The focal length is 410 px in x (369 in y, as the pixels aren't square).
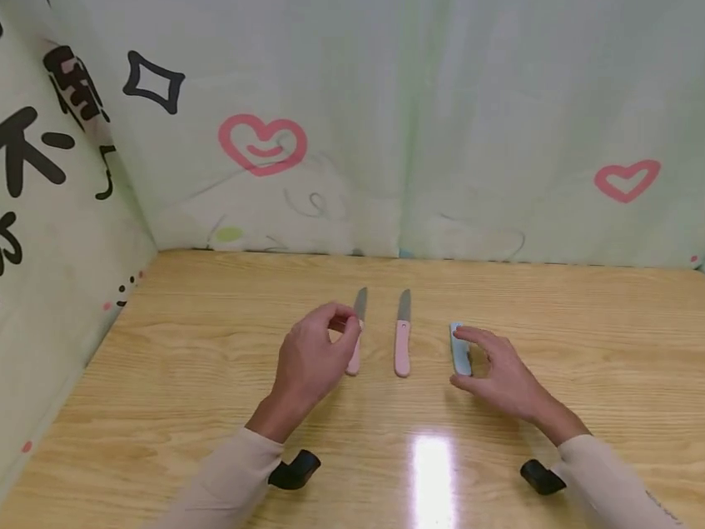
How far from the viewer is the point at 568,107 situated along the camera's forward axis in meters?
0.50

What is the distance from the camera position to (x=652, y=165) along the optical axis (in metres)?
0.54

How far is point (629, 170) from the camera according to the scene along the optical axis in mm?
547

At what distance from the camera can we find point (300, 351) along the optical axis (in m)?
0.43

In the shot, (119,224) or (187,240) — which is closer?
(119,224)

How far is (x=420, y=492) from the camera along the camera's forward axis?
492mm

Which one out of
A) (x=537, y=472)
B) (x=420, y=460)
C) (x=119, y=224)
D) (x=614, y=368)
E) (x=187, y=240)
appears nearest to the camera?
(x=537, y=472)

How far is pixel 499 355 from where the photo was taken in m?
0.49

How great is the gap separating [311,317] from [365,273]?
0.903 feet

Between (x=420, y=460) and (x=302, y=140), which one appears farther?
(x=302, y=140)

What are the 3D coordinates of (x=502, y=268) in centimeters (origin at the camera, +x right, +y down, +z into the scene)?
(27.1, 0.7, 71.3)

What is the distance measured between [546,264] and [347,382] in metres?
0.43

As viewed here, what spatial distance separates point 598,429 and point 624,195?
14.65 inches

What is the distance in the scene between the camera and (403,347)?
0.61 meters

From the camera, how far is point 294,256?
2.492 ft

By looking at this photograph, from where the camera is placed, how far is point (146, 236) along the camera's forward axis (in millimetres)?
732

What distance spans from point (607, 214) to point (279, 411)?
0.57 meters

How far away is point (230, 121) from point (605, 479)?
638 mm

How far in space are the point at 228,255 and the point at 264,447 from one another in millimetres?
455

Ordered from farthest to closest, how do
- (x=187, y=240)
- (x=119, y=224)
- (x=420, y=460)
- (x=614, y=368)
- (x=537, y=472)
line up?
1. (x=187, y=240)
2. (x=119, y=224)
3. (x=614, y=368)
4. (x=420, y=460)
5. (x=537, y=472)

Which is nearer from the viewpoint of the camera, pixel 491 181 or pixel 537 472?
pixel 537 472

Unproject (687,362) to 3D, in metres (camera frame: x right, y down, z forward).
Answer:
(0.493, 0.161, 0.565)

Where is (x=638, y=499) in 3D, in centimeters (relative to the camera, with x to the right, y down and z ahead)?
(26.6, 24.2, 36.3)
